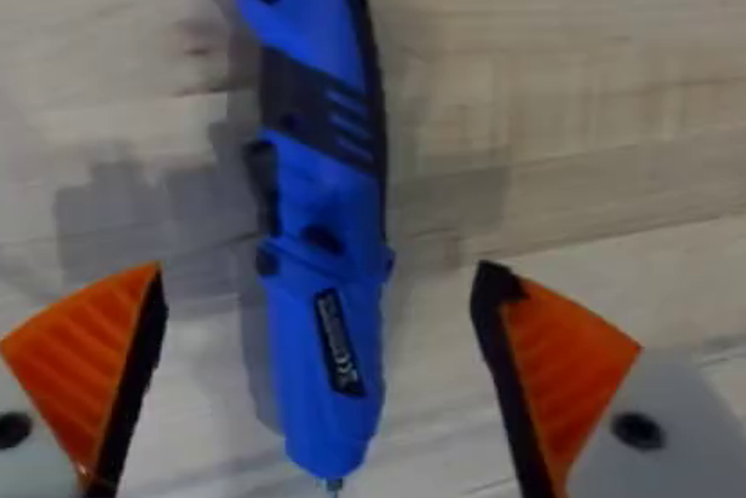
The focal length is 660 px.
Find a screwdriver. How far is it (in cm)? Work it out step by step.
Pixel: (314, 213)
Endpoints: (260, 240), (384, 231)
Span in the image = √((384 − 260)² + (240 − 231)²) = 124 px
Real span ≈ 4.6 cm
Distance = focal length × real span / span in the image = 660 × 4.6 / 124 = 24.5 cm
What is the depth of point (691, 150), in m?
0.321
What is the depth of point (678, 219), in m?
0.334
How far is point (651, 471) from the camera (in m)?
0.144
